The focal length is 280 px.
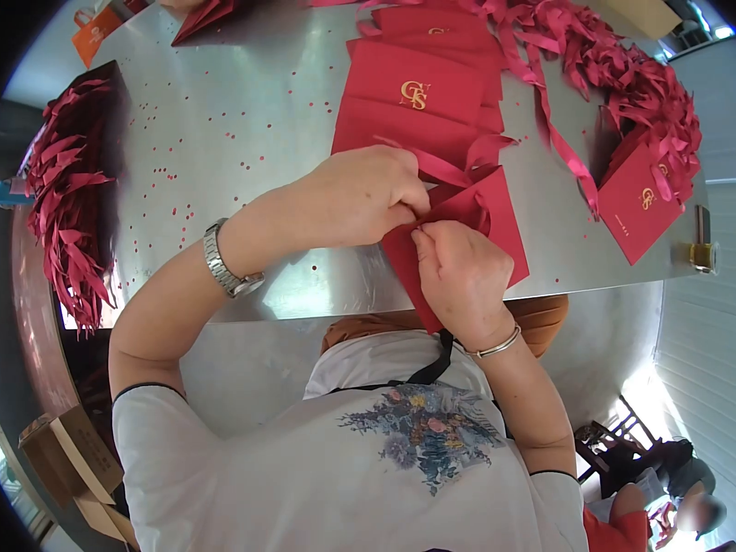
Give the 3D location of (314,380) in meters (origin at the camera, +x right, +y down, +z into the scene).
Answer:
(-0.083, 0.158, 0.402)

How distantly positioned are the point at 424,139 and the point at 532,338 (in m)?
0.431

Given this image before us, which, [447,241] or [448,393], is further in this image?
[448,393]

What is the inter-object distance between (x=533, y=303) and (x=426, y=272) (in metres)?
0.355

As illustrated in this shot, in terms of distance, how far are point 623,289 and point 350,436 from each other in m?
1.462

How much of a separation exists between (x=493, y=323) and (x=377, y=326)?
0.783ft

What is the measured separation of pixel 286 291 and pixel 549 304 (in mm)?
491

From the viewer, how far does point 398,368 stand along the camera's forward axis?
354 millimetres

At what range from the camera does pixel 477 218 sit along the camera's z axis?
26.1cm

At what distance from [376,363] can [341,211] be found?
0.800ft

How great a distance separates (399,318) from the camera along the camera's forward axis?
17.37 inches

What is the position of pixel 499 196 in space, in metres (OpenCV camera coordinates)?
(0.125, -0.078, 0.241)

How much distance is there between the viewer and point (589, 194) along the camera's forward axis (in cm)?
27.5

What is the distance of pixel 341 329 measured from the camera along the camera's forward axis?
458mm

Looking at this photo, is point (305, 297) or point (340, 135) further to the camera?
point (305, 297)

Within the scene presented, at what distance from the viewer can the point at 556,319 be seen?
0.488 m

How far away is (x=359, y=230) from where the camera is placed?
0.625 ft

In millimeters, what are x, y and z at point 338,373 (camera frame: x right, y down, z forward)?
(-43, 137, 382)

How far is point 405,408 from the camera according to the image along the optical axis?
0.269 metres

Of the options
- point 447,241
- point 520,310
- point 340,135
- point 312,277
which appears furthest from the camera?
point 520,310

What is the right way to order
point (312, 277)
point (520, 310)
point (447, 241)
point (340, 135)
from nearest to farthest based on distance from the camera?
1. point (447, 241)
2. point (340, 135)
3. point (312, 277)
4. point (520, 310)

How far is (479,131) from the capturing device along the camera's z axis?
0.815 feet
